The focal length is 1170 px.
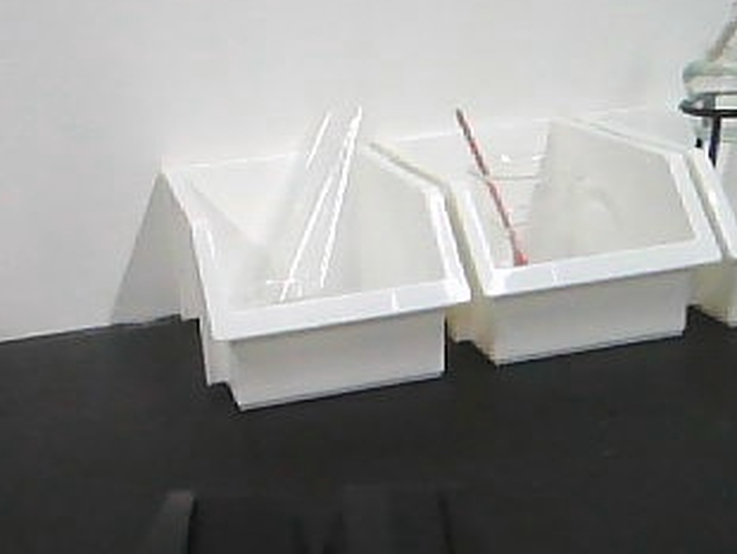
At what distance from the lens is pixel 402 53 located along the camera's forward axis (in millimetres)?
879

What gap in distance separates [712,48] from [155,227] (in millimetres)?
410

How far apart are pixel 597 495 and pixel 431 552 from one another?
47.5 centimetres

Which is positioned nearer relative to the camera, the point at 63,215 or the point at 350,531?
the point at 350,531

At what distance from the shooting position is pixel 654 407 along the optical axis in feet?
2.14

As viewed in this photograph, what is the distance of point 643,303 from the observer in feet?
2.42

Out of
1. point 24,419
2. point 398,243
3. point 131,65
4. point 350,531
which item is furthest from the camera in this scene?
point 131,65

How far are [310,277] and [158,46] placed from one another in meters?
0.20

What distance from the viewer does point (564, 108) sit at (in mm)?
927

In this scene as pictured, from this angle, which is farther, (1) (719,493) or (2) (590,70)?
(2) (590,70)

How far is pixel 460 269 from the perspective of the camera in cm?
69.1

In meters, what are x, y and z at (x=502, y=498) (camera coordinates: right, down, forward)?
(0.064, 0.105, 0.563)

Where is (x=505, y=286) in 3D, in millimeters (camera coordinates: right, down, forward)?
(80, 6, 693)

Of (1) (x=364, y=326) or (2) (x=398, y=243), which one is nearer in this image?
(1) (x=364, y=326)

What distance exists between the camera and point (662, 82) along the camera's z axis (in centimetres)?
94.4

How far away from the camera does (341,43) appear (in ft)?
2.83

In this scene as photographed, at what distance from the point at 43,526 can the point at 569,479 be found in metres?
0.26

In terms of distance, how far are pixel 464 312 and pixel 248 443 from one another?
179 millimetres

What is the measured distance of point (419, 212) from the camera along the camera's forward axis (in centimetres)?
72.0

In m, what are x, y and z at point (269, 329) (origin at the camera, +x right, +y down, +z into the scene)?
(-0.055, 0.030, 0.658)

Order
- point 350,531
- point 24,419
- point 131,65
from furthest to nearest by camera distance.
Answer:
point 131,65, point 24,419, point 350,531

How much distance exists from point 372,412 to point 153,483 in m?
0.14

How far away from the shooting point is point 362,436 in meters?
0.64
